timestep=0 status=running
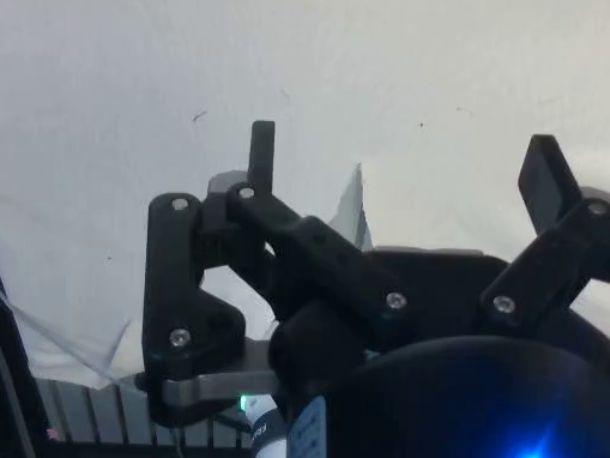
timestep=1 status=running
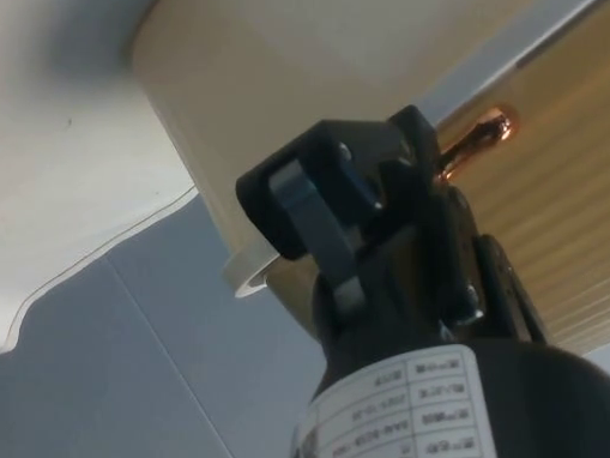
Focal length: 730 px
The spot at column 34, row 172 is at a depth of 0.452 metres.
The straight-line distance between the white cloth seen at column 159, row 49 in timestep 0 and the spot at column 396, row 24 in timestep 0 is 0.193 metres.
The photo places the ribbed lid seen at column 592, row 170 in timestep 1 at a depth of 0.265 metres.
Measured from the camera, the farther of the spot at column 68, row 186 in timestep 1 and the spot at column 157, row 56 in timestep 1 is the spot at column 68, row 186 in timestep 1.
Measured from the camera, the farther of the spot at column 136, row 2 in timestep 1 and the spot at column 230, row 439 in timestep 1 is the spot at column 230, row 439 in timestep 1.
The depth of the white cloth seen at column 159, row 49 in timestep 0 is 0.603 metres.
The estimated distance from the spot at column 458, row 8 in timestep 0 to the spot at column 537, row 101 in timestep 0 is 0.116 metres.
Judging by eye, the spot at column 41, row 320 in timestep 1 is 1.400 metres from the camera.
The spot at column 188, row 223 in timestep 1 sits 1.354 metres from the camera.
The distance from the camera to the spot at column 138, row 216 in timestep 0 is 0.734 metres.
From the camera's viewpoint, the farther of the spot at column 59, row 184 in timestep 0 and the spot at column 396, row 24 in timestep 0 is the spot at column 59, row 184 in timestep 0.
